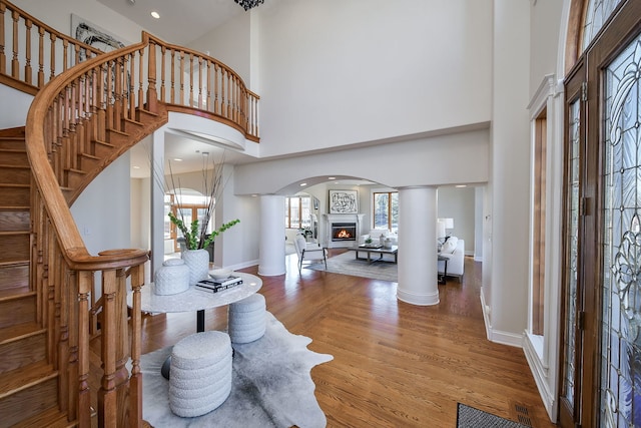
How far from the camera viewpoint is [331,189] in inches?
362

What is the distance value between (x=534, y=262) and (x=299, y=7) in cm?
536

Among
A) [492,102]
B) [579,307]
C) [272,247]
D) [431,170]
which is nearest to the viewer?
[579,307]

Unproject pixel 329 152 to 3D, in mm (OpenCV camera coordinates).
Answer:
(156, -1118, 4504)

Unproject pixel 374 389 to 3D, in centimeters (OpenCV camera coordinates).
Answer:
(42, 137, 192)

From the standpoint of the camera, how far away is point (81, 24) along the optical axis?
4262mm

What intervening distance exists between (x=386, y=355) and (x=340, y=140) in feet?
10.1

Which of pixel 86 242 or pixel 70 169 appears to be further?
pixel 86 242

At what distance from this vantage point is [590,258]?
1.31 metres

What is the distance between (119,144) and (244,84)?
263 centimetres

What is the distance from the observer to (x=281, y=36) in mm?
4734

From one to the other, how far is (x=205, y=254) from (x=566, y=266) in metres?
2.77

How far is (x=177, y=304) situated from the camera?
177 centimetres

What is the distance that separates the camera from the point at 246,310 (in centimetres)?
255

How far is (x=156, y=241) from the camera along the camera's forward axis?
3299mm

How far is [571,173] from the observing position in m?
1.57

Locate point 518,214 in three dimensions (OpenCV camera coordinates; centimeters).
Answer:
(202, 0, 252)

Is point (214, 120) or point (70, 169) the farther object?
point (214, 120)

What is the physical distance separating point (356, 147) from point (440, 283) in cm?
311

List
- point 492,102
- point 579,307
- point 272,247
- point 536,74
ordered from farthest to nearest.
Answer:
point 272,247 → point 492,102 → point 536,74 → point 579,307

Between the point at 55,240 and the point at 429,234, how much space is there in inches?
152

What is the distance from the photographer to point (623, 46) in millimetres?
1076
